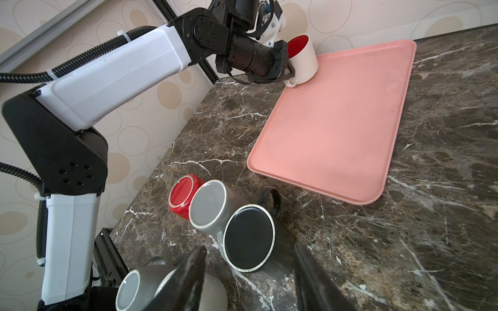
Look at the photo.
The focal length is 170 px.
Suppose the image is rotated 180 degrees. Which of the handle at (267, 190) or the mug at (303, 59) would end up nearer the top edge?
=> the handle
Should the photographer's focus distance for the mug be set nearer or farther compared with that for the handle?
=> farther
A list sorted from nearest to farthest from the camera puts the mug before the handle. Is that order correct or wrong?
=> wrong
